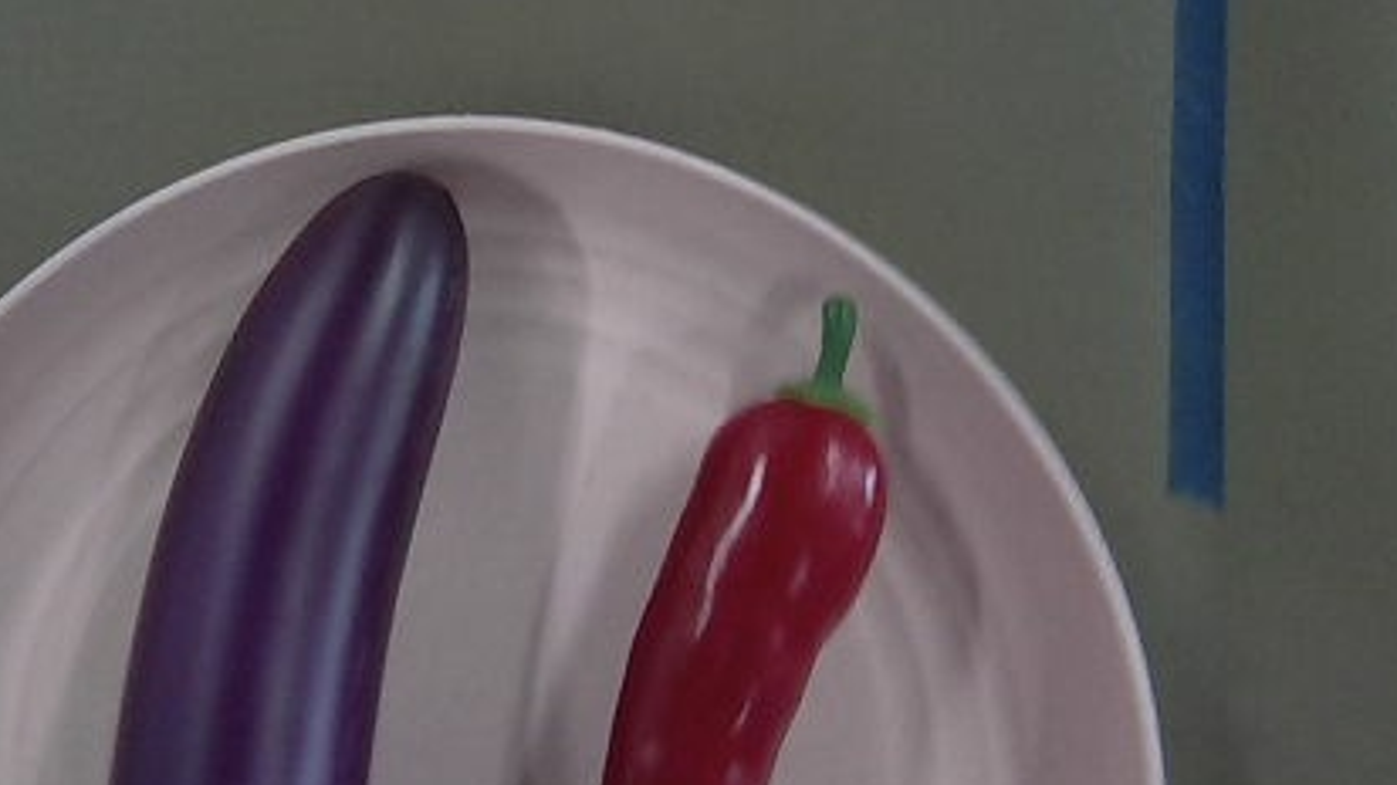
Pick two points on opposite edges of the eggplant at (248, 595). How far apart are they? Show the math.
Actual size ≈ 4.0 cm
Endpoints: (146, 578), (390, 620)
Size in pixels = √((390 - 146)² + (620 - 578)²) = 248 px
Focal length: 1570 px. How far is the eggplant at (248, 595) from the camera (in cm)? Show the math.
Depth = focal length × actual size / size in pixels = 1570 × 4.0 / 248 = 25.3 cm
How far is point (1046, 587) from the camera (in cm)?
26.6
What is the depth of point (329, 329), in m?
0.27
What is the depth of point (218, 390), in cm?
27.3
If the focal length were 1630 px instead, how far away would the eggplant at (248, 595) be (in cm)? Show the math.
Depth = focal length × actual size / size in pixels = 1630 × 4.0 / 248 = 26.3 cm
